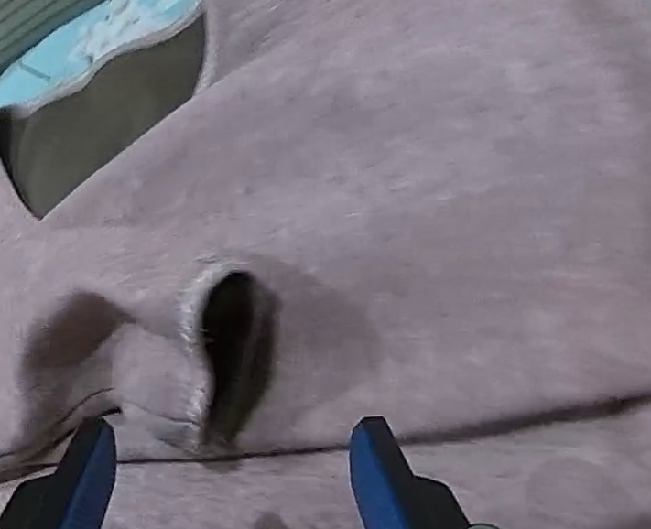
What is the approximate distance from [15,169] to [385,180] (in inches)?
9.71

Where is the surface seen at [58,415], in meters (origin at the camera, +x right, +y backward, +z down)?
(-0.114, -0.217, 0.065)

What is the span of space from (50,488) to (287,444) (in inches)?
3.95

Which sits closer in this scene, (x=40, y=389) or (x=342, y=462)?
(x=342, y=462)

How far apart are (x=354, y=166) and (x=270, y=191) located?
34mm

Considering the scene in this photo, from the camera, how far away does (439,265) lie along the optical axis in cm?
16.1

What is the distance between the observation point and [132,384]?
0.202 m

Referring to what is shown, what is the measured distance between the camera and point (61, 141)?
290mm

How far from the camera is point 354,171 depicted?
18.4 centimetres

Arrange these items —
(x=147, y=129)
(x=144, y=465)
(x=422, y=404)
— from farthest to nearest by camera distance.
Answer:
(x=147, y=129), (x=144, y=465), (x=422, y=404)

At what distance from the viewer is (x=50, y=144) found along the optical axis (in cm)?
29.4

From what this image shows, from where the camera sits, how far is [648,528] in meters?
0.111

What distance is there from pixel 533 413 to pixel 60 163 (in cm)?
26.8

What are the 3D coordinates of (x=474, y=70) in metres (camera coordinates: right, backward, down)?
(0.049, -0.170, -0.062)

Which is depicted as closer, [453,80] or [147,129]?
[453,80]

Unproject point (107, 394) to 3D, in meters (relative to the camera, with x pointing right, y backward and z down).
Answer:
(-0.087, -0.211, 0.053)

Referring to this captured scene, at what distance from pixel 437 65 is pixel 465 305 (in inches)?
3.16

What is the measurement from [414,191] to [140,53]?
0.174m

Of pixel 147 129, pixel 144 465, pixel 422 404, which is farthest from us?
pixel 147 129

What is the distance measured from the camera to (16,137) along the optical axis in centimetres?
31.0

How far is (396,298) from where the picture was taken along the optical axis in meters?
0.166

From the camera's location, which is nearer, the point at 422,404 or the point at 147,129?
the point at 422,404

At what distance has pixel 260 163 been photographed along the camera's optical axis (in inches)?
8.14
